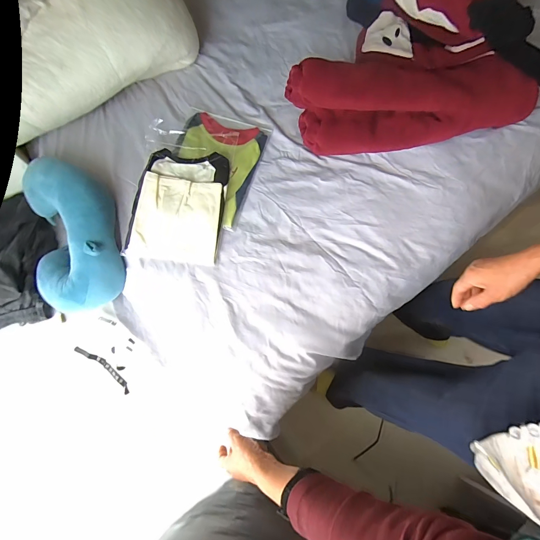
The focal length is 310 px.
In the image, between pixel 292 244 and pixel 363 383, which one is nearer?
pixel 292 244

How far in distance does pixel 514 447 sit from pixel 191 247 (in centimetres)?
59.9

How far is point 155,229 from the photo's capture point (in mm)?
687

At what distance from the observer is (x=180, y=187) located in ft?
2.315

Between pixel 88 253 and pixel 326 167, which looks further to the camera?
pixel 326 167

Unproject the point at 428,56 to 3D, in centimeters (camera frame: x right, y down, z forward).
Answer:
(39.3, -53.1, 77.1)

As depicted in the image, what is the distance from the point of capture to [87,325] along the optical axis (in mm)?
778

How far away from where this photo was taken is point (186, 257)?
681 mm

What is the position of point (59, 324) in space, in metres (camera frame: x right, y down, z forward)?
(-0.534, 0.137, 0.787)

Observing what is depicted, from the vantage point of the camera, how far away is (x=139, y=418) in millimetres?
734

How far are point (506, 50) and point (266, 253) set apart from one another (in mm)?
705

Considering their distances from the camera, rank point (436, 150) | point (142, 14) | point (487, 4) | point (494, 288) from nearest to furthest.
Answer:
point (494, 288)
point (487, 4)
point (142, 14)
point (436, 150)

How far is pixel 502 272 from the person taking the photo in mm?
441

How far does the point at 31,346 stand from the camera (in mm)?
779

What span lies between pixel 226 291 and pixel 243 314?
0.205 ft

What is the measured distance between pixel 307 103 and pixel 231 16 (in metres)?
0.424

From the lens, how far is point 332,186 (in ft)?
2.477

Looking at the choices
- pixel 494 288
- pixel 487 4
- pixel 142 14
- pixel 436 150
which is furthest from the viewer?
pixel 436 150

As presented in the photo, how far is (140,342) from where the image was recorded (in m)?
0.778

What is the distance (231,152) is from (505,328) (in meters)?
0.687

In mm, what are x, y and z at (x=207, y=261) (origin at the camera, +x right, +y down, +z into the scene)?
(-139, -19, 686)

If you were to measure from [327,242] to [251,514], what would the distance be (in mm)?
584

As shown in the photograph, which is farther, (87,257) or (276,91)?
(276,91)
